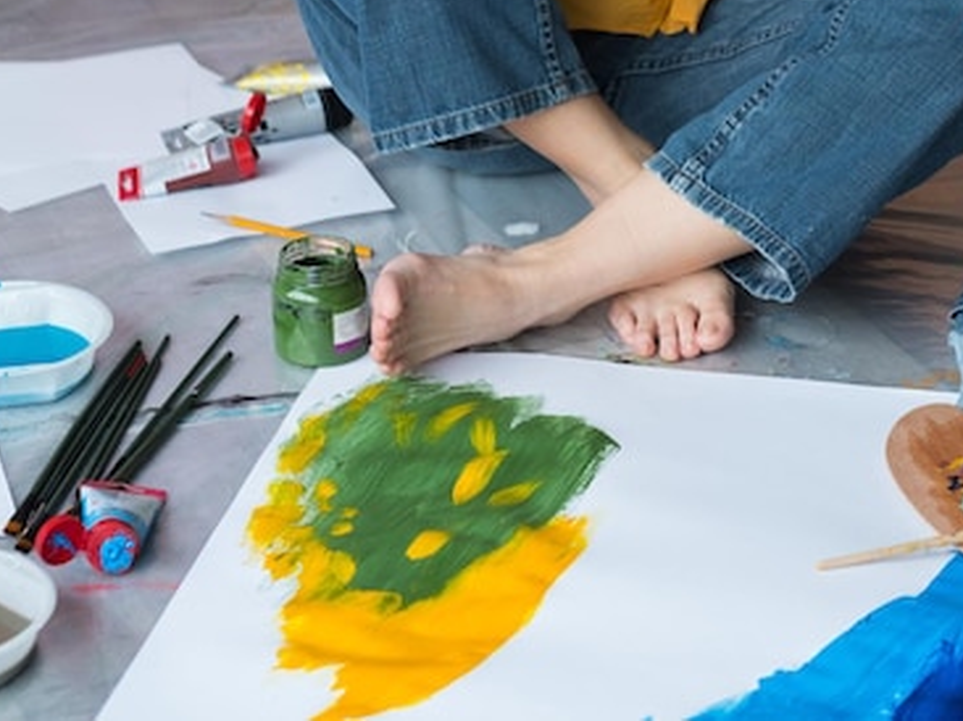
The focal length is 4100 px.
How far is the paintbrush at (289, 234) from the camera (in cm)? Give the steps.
Opposite edges: (206, 216), (373, 255)
Real span across the line of sight ≈ 11.4 cm
Span in the image = √((373 − 206)² + (255 − 216)²) = 171 px
Depth = focal length × real span ÷ span in the image = 4100 × 11.4 ÷ 171 = 273.3 cm
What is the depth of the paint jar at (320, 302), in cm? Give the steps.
Opposite edges: (314, 236), (314, 369)
Real span across the line of sight ≈ 8.3 cm
Span in the image = 369 − 236 = 133 px
Depth = focal length × real span ÷ span in the image = 4100 × 8.3 ÷ 133 = 255.9 cm
